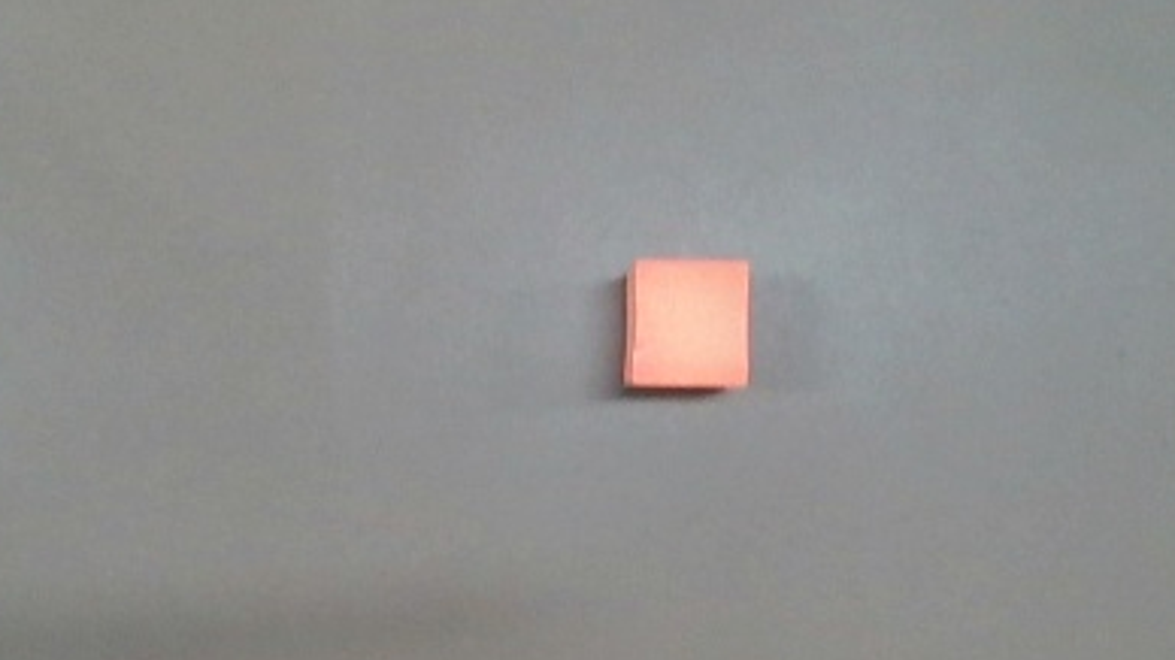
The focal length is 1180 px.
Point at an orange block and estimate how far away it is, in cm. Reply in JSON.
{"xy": [688, 340], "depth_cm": 60.9}
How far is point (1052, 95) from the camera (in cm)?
64.8
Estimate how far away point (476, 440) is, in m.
0.662
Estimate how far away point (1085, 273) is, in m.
0.653
